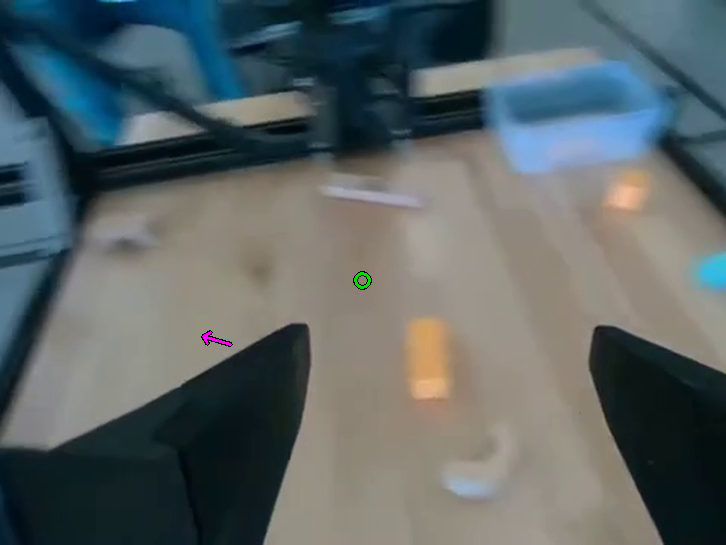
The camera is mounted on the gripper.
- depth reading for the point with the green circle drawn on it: 51 centimeters
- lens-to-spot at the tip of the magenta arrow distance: 49 centimeters
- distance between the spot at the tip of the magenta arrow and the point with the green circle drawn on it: 16 centimeters
